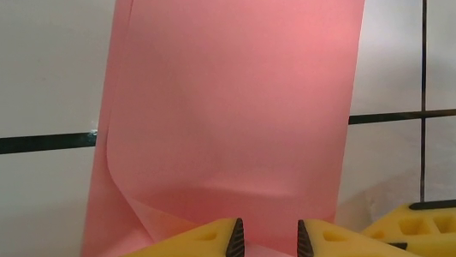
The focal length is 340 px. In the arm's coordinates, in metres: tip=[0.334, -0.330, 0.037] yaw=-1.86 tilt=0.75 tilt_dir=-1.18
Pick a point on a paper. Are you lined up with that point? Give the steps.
Paper: pixel (227, 99)
Where the gripper would land if lowered straight down: (223, 209)
Error right in the image ≈ 0.001 m
Error up in the image ≈ 0.038 m
Image right, in the arm's axes = (cos(yaw), sin(yaw)) = (cos(-1.86), sin(-1.86)) = (-0.285, -0.958)
Image up, in the arm's axes = (-sin(yaw), cos(yaw)) = (0.958, -0.285)
Move = error right * image right + error up * image up = 0.001 * (-0.285, -0.958) + 0.038 * (0.958, -0.285) = (0.036, -0.012) m
Target = tip + move = (0.334, -0.330) + (0.036, -0.012) = (0.370, -0.342) m
Distance to move = sqrt(0.036^2 + (-0.012)^2) = 0.038 m
Lined up (within 0.02 m)? 0.038 >= 0.02, so no
